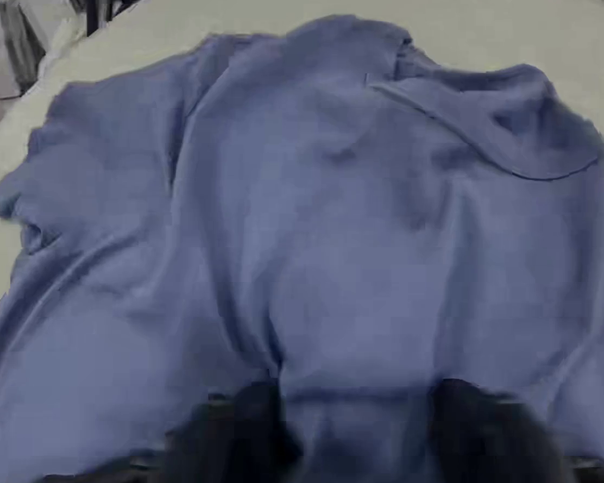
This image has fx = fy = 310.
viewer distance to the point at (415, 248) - 14.0cm
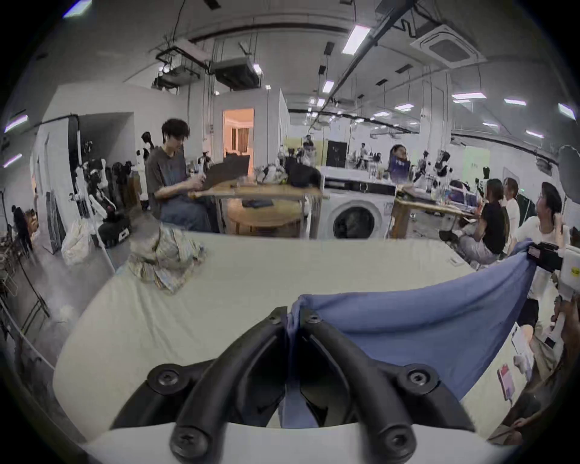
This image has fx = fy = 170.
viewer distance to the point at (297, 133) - 655.7cm
